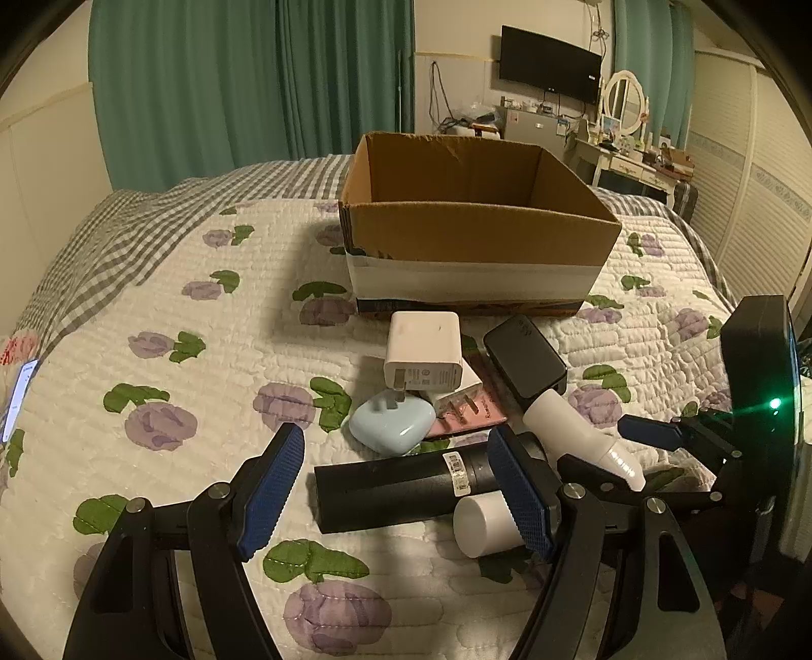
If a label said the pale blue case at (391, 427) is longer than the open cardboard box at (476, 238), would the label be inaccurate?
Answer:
Yes.
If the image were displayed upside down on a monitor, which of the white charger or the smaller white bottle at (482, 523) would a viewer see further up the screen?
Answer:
The smaller white bottle.
